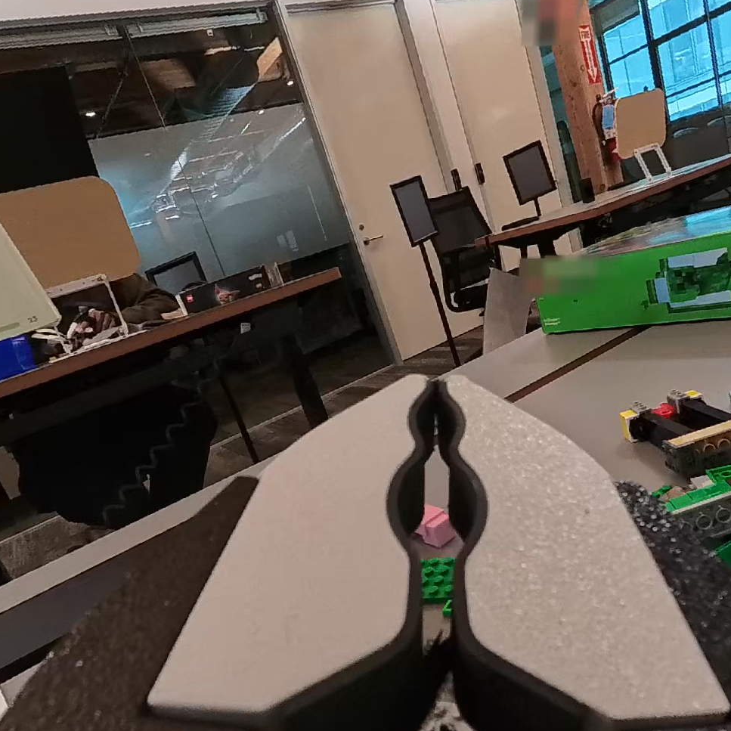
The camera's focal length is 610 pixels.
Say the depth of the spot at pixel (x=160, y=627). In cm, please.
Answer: 7.2
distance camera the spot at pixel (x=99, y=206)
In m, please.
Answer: 1.563
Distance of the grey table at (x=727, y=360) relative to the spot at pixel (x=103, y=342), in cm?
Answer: 146.2
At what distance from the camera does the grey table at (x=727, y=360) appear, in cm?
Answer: 43.0
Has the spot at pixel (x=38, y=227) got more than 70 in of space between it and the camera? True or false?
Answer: False
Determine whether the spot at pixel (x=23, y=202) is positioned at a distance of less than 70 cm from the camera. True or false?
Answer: False
